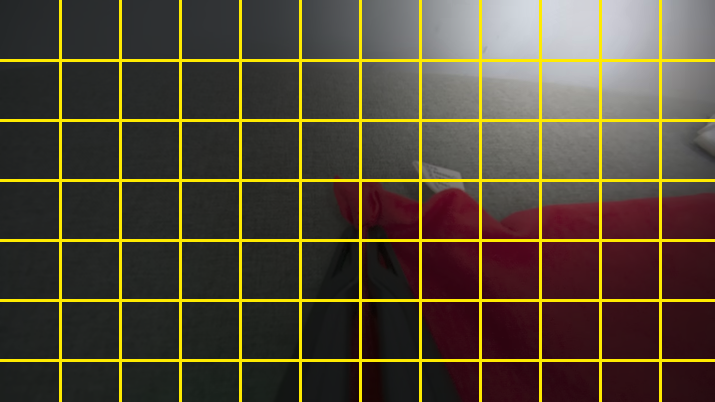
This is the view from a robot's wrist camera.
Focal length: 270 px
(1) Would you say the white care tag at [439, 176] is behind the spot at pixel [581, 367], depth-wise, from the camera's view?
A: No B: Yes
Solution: B
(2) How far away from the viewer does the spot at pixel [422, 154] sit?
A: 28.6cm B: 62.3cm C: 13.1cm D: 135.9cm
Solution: C
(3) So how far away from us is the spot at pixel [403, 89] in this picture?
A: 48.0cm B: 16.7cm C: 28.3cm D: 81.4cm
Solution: B
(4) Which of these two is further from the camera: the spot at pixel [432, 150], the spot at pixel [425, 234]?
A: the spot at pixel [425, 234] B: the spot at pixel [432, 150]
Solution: B
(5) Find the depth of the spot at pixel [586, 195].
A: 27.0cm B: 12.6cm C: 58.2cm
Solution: B
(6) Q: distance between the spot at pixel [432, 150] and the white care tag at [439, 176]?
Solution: 2.3cm
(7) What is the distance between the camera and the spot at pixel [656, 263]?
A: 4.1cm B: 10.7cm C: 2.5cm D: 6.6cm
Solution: B
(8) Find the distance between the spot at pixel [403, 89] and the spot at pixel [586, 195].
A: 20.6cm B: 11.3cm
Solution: B
